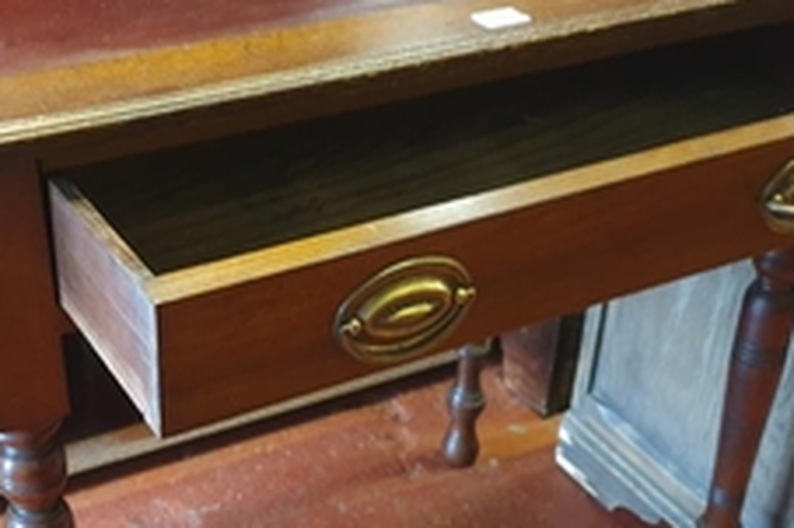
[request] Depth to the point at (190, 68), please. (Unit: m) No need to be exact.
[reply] It's 1.4 metres away.
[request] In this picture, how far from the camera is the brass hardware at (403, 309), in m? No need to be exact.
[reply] Depth: 1.4 metres.
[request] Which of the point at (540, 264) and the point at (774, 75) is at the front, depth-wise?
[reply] The point at (540, 264).
